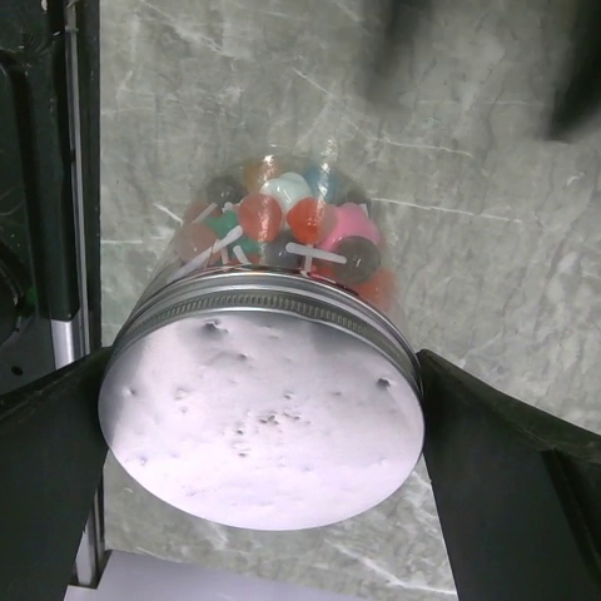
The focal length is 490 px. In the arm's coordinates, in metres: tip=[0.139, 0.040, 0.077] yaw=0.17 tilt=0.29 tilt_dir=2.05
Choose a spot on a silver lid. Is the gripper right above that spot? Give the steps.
Silver lid: pixel (259, 397)
Going straight down, the gripper lands at: (263, 358)
Gap right in the image ≈ 0.002 m
Gap up in the image ≈ 0.014 m (measured parallel to the ground, though from here the point appears below the landing spot)
Image right, in the arm's axes = (cos(yaw), sin(yaw)) = (cos(0.17), sin(0.17)) = (0.986, 0.169)
Image up, in the arm's axes = (-sin(yaw), cos(yaw)) = (-0.169, 0.986)
Move = gap right × image right + gap up × image up = 0.002 × (0.986, 0.169) + 0.014 × (-0.169, 0.986) = (0.000, 0.014) m
Goal = tip + move = (0.139, 0.040) + (0.000, 0.014) = (0.139, 0.054) m
Distance to move = √(0.000² + 0.014²) = 0.014 m
Lined up (within 0.02 m)? 0.014 < 0.02, so yes
